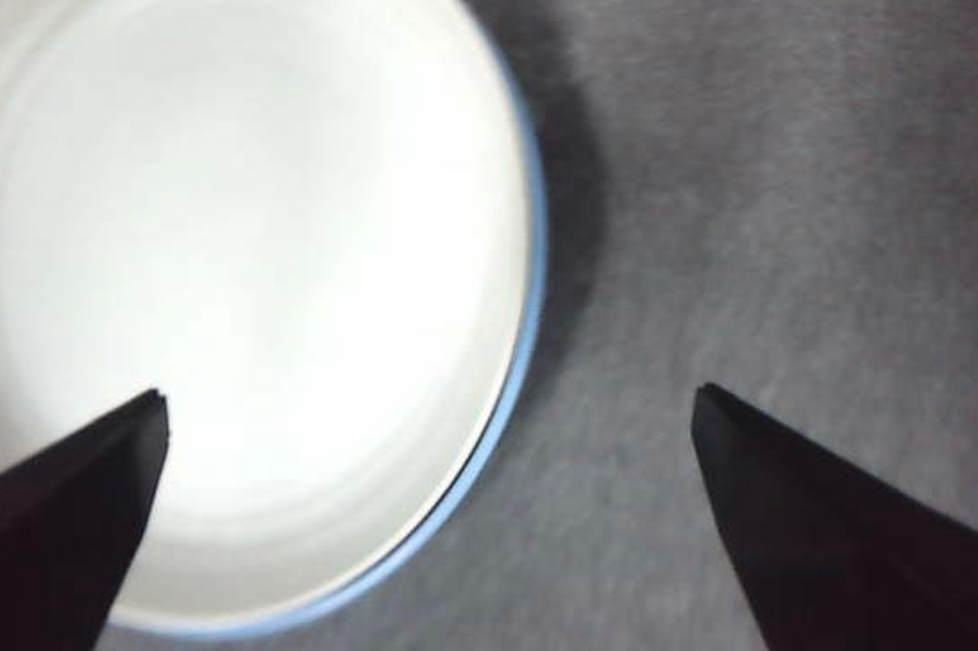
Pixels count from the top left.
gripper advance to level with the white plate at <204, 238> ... 13.0 cm
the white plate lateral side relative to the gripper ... left
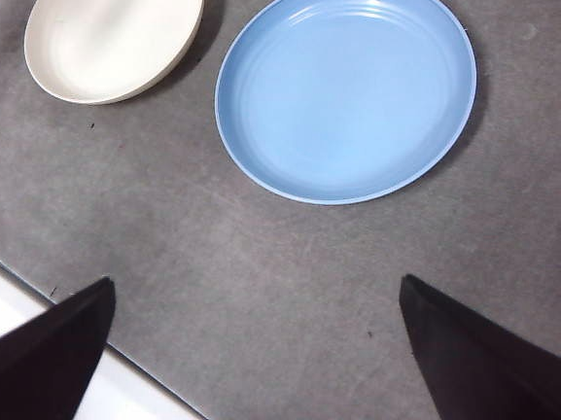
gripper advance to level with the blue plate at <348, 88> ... 25.9 cm
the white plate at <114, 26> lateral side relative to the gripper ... left
